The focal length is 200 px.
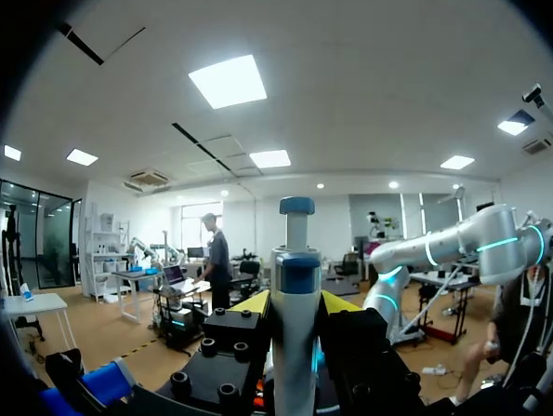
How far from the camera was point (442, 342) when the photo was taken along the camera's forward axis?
3.888ft

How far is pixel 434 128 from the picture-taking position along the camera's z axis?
1926mm

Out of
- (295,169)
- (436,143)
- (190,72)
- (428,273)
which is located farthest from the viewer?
(295,169)

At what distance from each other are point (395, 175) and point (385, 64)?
2945mm

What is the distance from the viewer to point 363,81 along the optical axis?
1.46 metres

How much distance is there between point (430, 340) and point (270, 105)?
10.602 feet

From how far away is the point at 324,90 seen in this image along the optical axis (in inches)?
66.23

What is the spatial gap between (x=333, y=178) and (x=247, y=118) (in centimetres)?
244.4

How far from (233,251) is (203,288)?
137.36 inches

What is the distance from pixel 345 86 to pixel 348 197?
4.06 meters

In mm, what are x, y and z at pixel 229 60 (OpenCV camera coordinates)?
(-401, -1161, 1209)

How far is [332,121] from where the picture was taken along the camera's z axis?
86.99 inches

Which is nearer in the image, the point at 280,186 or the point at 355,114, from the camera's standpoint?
the point at 355,114

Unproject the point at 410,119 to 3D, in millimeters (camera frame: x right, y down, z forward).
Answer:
(1644, -1162, 1892)

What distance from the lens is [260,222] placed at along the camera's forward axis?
17.995 feet

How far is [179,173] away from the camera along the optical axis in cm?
358.5

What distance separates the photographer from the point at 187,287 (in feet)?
6.41

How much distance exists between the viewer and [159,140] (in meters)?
2.29

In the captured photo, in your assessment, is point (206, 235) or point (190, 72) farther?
point (206, 235)

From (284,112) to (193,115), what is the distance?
1.04 metres

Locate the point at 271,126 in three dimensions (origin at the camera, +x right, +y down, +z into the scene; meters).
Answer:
(-0.073, -1.033, 2.346)

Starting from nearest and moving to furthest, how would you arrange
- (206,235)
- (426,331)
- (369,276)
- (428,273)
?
1. (426,331)
2. (428,273)
3. (369,276)
4. (206,235)
